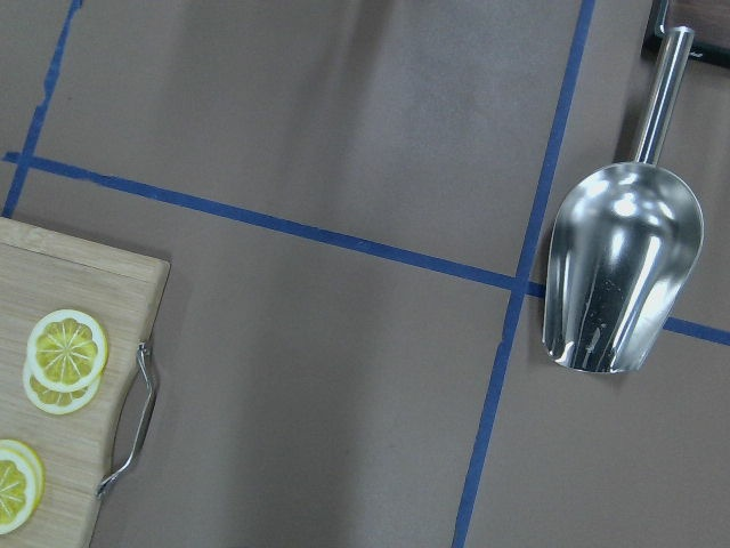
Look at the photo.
Compute the norm of the vector from point (46,85) to point (631,357).
A) 24.2 cm
B) 48.9 cm
C) 17.1 cm
D) 34.4 cm
=> B
Compute the norm of the vector from point (680,311) to point (570,202).
A) 5.8 cm
B) 24.7 cm
C) 12.0 cm
=> C
Compute the norm of the vector from point (472,53) to point (215,425).
A) 34.4 cm
B) 162.6 cm
C) 57.8 cm
D) 96.9 cm
=> A
